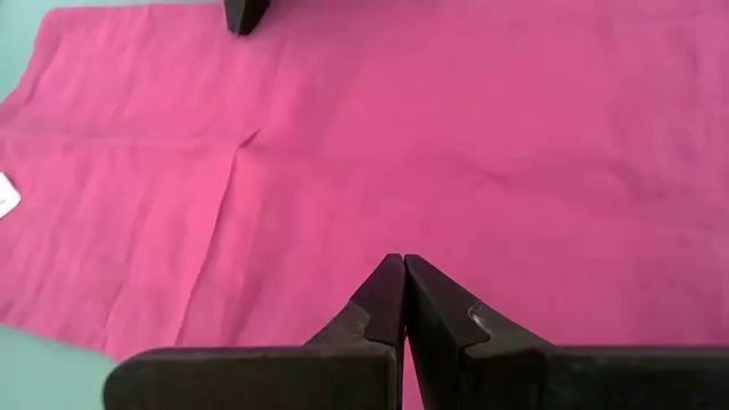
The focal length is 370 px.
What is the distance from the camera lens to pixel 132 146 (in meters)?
0.216

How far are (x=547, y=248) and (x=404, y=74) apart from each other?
0.111 meters

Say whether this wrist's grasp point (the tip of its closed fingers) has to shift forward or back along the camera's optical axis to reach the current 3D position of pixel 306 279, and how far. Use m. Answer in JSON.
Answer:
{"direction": "forward", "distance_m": 0.064}

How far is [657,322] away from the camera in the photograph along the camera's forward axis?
0.137 m

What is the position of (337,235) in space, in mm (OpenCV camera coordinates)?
(-14, 13, 177)

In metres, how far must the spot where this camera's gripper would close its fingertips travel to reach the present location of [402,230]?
0.061

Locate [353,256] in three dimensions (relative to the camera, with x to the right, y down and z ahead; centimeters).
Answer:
(-0.7, 2.2, 17.2)

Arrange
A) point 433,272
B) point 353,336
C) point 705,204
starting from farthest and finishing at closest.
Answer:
point 705,204 > point 433,272 > point 353,336

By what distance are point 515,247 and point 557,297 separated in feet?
0.083

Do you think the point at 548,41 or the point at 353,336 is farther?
the point at 548,41

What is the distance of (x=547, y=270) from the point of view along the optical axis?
15.1cm

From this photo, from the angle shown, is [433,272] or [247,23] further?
[247,23]

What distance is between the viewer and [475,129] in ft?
0.580

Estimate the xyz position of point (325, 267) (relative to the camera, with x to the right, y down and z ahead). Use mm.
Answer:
(-20, 27, 174)

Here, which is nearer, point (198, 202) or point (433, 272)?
point (433, 272)

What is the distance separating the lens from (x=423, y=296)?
0.260ft

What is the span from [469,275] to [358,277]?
4.9 cm

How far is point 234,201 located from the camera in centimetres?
19.0

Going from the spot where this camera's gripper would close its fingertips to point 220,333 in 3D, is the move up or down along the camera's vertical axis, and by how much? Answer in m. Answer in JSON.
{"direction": "down", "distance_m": 0.039}

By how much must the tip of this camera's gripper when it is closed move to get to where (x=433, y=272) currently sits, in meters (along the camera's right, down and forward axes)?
(0.006, -0.003, -0.019)

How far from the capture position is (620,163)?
0.516 ft

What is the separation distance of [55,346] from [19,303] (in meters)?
0.037

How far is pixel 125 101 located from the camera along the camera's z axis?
23.4 centimetres

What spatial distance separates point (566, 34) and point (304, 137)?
0.464ft

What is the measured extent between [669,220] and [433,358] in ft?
0.440

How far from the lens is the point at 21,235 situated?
215 millimetres

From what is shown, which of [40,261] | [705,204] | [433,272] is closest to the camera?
[433,272]
